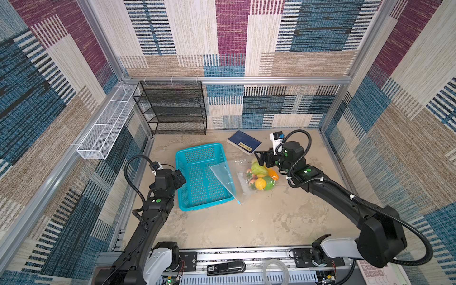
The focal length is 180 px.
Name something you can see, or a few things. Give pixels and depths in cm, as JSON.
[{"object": "clear tubing ring", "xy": [265, 279], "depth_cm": 71.0}, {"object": "black remote device", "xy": [239, 266], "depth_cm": 68.8}, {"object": "black wire shelf rack", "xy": [169, 107], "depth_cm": 111.8}, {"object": "blue book", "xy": [244, 142], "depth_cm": 114.4}]
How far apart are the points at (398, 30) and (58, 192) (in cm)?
136.2
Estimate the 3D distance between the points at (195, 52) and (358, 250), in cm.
95.9
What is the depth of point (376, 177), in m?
0.820
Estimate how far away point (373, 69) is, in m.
0.818
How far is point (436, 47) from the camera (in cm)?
56.6
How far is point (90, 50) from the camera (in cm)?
74.6
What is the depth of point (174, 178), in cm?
75.3
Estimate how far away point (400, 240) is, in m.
0.436
